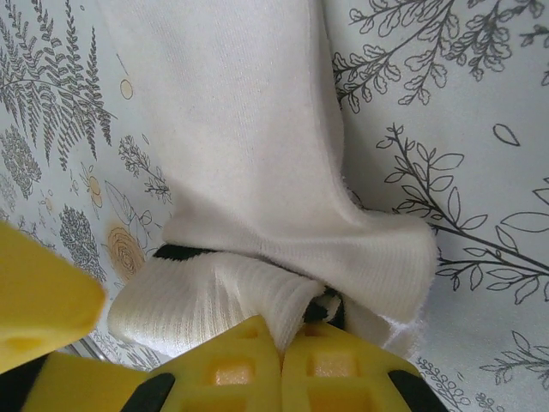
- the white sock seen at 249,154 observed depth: 9.6 cm.
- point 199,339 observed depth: 9.2 cm.
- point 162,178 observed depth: 13.8 cm.
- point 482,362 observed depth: 7.9 cm.
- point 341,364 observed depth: 7.0 cm.
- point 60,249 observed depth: 24.3 cm.
